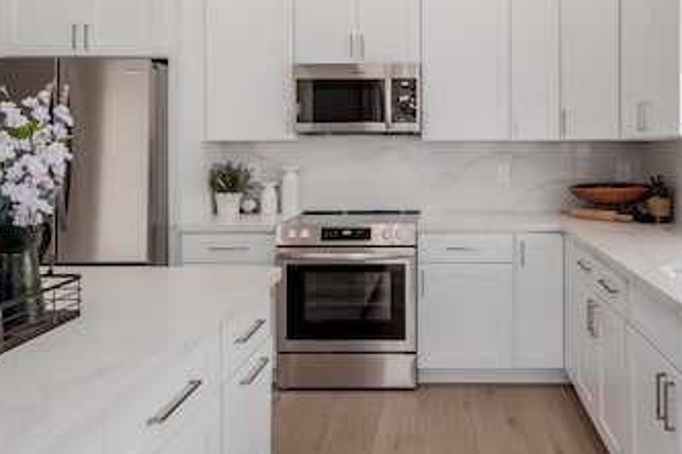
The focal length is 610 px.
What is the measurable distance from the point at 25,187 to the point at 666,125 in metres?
2.26

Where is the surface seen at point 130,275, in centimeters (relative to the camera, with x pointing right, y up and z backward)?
(-62, -13, -205)

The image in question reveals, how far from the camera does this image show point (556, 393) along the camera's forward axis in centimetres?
323

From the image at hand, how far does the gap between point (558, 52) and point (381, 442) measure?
2248 mm

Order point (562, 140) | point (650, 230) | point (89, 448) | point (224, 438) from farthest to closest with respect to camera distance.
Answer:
point (562, 140) > point (650, 230) > point (224, 438) > point (89, 448)

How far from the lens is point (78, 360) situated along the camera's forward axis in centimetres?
124

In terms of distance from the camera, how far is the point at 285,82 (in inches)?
142

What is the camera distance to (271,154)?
157 inches

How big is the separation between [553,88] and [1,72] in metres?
2.89

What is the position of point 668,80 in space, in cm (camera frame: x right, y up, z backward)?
(138, 61, -233)

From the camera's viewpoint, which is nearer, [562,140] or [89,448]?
[89,448]

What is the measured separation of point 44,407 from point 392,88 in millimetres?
2687

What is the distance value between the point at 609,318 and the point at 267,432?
1310 millimetres

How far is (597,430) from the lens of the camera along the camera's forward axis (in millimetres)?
2633

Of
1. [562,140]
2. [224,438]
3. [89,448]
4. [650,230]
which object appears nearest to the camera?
[89,448]

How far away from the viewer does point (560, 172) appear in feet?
12.2

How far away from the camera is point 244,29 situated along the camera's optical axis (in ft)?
11.8

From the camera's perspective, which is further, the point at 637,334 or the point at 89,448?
the point at 637,334

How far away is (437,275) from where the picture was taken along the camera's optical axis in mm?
3319

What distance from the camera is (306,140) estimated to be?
3931 millimetres

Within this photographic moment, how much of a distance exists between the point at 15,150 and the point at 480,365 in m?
2.57

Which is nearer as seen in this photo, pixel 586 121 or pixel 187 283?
pixel 187 283

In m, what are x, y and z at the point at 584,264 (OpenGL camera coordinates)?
(1.14, -0.18, -2.76)
